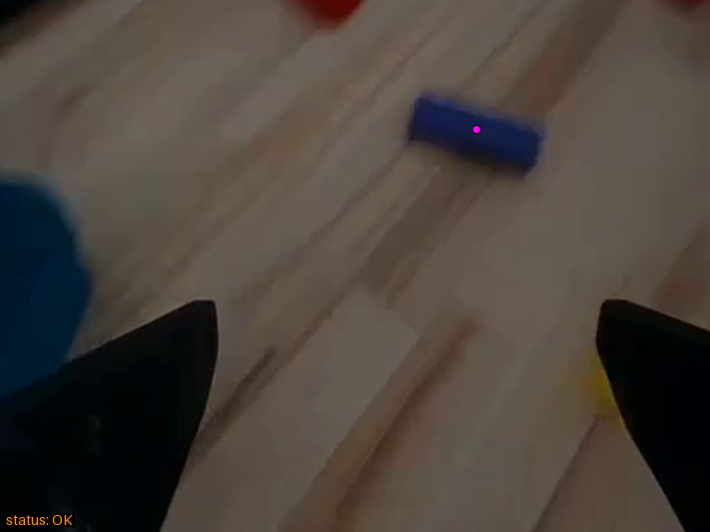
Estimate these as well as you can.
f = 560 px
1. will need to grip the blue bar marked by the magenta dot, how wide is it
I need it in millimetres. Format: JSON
{"answer_mm": 27}
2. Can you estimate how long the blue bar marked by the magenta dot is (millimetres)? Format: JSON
{"answer_mm": 73}
